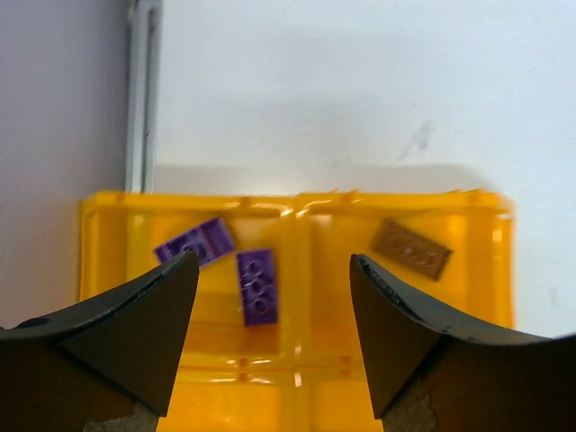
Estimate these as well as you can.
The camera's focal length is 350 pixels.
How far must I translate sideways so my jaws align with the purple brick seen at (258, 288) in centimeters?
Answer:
left by 1.8
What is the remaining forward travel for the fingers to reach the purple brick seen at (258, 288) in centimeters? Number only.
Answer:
5.9
